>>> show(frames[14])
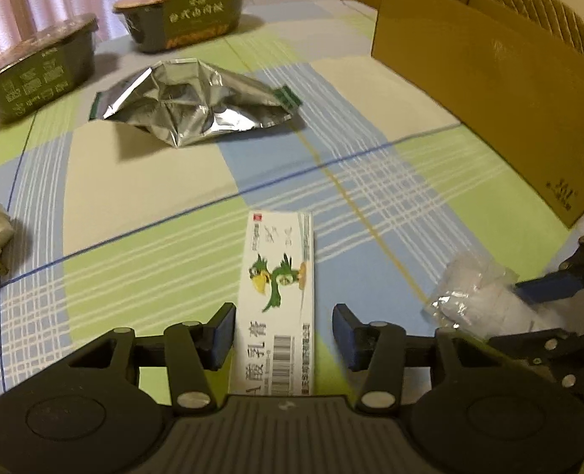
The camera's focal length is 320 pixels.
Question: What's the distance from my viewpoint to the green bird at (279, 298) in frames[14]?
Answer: 14.9 centimetres

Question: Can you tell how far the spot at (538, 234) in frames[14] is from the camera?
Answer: 22.0 centimetres

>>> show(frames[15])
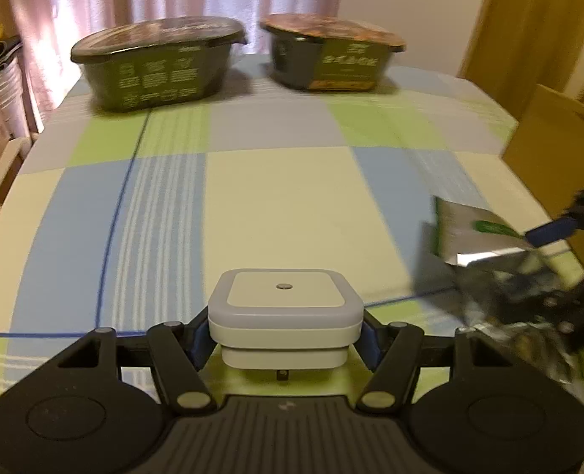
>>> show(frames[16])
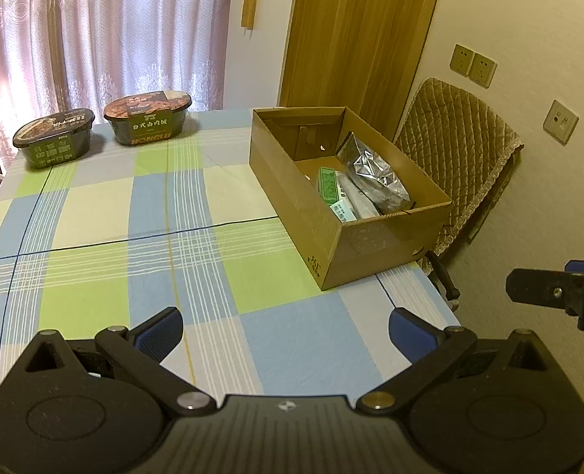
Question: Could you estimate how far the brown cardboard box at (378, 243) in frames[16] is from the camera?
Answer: 41.6 centimetres

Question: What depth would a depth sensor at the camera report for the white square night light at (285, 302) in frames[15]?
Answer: 11.7 centimetres

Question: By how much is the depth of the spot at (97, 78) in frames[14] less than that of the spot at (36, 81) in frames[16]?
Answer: 68.2 centimetres

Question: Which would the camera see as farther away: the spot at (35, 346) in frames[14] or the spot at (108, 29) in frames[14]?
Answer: the spot at (108, 29) in frames[14]

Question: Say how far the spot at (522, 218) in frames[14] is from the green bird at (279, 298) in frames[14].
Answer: 23.4 centimetres

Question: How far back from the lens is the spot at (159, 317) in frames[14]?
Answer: 17.2 centimetres

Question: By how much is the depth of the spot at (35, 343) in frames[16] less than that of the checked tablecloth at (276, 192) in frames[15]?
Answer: 18.9 centimetres

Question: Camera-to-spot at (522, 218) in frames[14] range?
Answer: 23.0 centimetres

